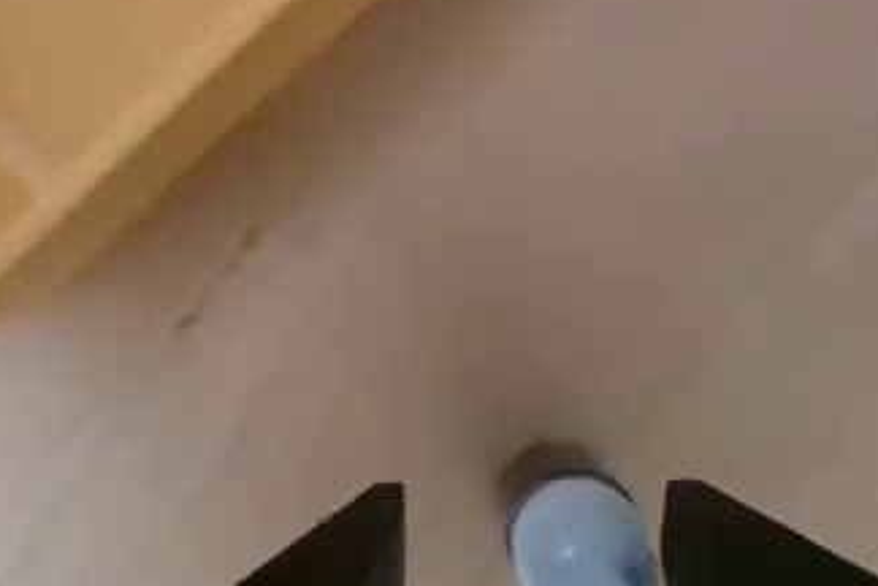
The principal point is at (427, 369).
Give the coordinates of the small white-capped bottle relative to where the fingertips meet when the gripper is closed, in centimetres, camera axes x right, y down, z forward.
Answer: (0.8, 0.3, -0.2)
